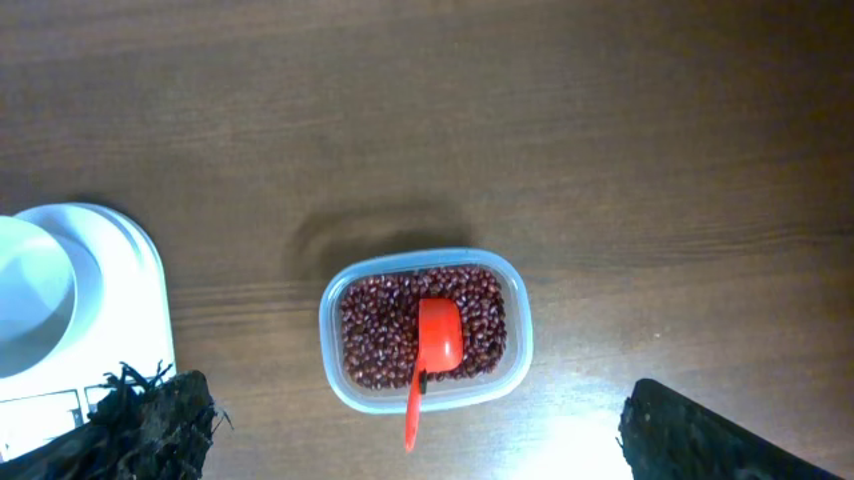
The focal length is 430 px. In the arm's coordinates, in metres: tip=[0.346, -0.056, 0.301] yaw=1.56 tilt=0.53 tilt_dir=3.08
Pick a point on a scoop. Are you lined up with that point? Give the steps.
Scoop: at (441, 324)
Spot straight below the gripper: (414, 314)
Error right in the image ≈ 0.020 m
Error up in the image ≈ -0.006 m
Image right, in the arm's axes = (cos(yaw), sin(yaw)) = (cos(1.56), sin(1.56)) = (0.011, 1.000)
Image up, in the arm's axes = (-sin(yaw), cos(yaw)) = (-1.000, 0.011)
Move = error right × image right + error up × image up = 0.020 × (0.011, 1.000) + (-0.006) × (-1.000, 0.011) = (0.006, 0.020) m
New position = tip + move = (0.346, -0.056) + (0.006, 0.020) = (0.352, -0.036) m
Length of the move = √(0.006² + 0.020²) = 0.021 m
Lined up (within 0.02 m)? 0.021 ≥ 0.02, so no
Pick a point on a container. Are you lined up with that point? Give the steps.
Container: at (463, 392)
Spot straight below the gripper: (414, 314)
Error right in the image ≈ 0.039 m
Error up in the image ≈ -0.058 m
Image right, in the arm's axes = (cos(yaw), sin(yaw)) = (cos(1.56), sin(1.56)) = (0.011, 1.000)
Image up, in the arm's axes = (-sin(yaw), cos(yaw)) = (-1.000, 0.011)
Move = error right × image right + error up × image up = 0.039 × (0.011, 1.000) + (-0.058) × (-1.000, 0.011) = (0.058, 0.038) m
New position = tip + move = (0.346, -0.056) + (0.058, 0.038) = (0.404, -0.018) m
Length of the move = √(0.058² + 0.038²) = 0.069 m
Lined up (within 0.02 m)? 0.069 ≥ 0.02, so no
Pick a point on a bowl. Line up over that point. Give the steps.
Bowl: at (36, 271)
Spot straight below the gripper: (414, 314)
Error right in the image ≈ -0.317 m
Error up in the image ≈ 0.033 m
Image right, in the arm's axes = (cos(yaw), sin(yaw)) = (cos(1.56), sin(1.56)) = (0.011, 1.000)
Image up, in the arm's axes = (-sin(yaw), cos(yaw)) = (-1.000, 0.011)
Move = error right × image right + error up × image up = -0.317 × (0.011, 1.000) + 0.033 × (-1.000, 0.011) = (-0.036, -0.317) m
New position = tip + move = (0.346, -0.056) + (-0.036, -0.317) = (0.310, -0.373) m
Length of the move = √((-0.036)² + (-0.317)²) = 0.319 m
Lined up before moving (within 0.02 m)? 0.319 ≥ 0.02, so no
